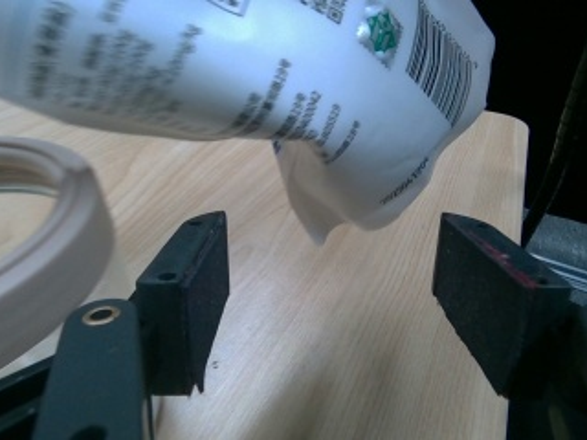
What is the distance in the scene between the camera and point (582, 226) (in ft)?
3.945

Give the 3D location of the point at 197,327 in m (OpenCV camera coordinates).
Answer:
(-0.018, 0.020, 0.075)

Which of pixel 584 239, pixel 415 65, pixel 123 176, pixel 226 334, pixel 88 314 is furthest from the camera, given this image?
pixel 584 239

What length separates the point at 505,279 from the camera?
7.3cm

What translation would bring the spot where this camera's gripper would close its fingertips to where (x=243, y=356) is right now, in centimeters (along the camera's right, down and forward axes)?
(-3.1, 4.9, 5.1)

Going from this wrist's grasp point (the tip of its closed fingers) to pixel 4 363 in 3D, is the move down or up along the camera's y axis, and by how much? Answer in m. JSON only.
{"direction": "down", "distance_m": 0.019}

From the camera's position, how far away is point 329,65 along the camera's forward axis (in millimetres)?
87

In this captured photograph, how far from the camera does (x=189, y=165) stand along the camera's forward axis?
285 millimetres

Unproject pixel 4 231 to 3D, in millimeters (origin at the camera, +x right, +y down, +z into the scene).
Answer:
(-162, 7, 221)

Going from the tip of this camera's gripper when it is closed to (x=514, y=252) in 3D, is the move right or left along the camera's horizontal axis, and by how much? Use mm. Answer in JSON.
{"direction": "right", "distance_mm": 35}

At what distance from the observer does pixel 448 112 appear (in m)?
0.112

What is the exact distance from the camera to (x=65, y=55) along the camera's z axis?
6.9 centimetres

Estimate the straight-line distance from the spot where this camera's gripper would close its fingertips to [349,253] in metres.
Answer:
0.106

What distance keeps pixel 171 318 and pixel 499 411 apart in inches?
5.47

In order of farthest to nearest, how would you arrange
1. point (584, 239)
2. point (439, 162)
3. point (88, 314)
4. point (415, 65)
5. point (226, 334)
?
point (584, 239) > point (439, 162) > point (226, 334) > point (415, 65) > point (88, 314)

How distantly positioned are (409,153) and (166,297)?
0.074 meters

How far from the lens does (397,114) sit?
3.95 inches

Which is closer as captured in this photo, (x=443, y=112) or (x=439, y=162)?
(x=443, y=112)

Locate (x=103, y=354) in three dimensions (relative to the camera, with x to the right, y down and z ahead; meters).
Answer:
(-0.027, 0.019, 0.055)

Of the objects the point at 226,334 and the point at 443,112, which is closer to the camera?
the point at 443,112

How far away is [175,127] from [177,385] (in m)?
0.052

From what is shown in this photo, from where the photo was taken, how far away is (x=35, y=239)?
0.081 metres

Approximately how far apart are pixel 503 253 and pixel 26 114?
39.1 cm

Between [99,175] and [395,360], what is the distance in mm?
222

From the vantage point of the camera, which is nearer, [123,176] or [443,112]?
[443,112]

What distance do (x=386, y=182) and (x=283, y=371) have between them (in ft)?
0.300

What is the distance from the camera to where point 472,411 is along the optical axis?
0.149 metres
